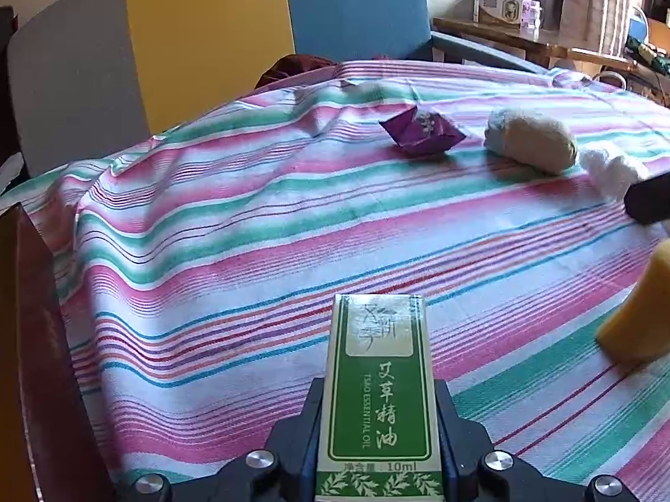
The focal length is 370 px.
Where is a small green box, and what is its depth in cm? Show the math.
Location: (379, 401)
Edge pixels: (322, 399), (434, 400)
Size in the image = √((434 − 322)² + (400 − 399)²) = 112 px
True size ≈ 3.0 cm
Distance = focal length × true size ÷ size in the image = 370 × 3.0 ÷ 112 = 9.9 cm
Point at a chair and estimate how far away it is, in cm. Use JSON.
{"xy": [235, 20], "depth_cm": 63.8}
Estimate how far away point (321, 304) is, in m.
0.173
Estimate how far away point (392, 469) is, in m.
0.082
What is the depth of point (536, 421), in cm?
13.0
